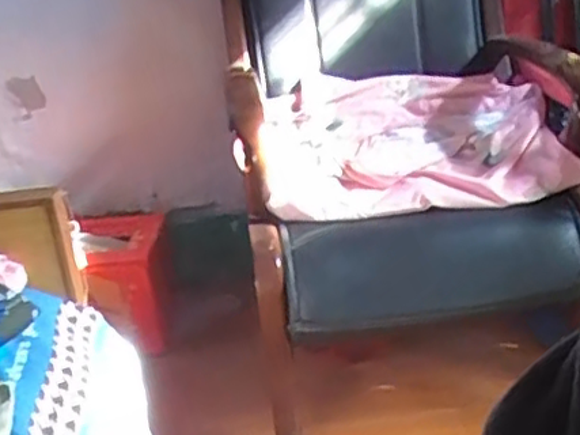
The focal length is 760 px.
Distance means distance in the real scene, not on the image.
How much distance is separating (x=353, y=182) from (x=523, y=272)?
0.321m

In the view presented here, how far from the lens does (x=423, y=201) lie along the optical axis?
4.120ft

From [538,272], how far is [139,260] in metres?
0.833

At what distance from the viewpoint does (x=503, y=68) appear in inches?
60.91

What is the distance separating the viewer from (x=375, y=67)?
5.062ft

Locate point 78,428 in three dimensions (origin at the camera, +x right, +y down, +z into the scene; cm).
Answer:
(-22.2, 22.1, 79.6)

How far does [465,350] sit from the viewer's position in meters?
1.573

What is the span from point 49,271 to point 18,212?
0.093m

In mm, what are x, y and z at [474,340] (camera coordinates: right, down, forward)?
(385, 257, 1579)

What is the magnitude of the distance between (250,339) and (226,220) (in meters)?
0.300

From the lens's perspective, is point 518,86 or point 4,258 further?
point 518,86

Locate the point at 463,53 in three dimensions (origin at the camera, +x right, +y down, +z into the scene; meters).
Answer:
(0.357, -0.336, 1.554)

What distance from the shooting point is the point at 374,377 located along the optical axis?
1.521 meters

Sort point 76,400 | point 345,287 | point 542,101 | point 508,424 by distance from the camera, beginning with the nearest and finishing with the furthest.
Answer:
point 508,424 < point 76,400 < point 345,287 < point 542,101

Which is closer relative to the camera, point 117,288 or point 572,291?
point 572,291

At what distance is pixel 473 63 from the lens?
5.092ft

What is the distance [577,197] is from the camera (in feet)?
4.038

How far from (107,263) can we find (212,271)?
0.999 ft

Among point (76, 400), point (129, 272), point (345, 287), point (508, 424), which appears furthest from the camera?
point (129, 272)

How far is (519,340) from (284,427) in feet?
1.836

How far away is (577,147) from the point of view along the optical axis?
4.089 feet

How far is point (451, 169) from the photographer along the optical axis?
132.9 cm

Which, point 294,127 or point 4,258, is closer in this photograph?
point 4,258
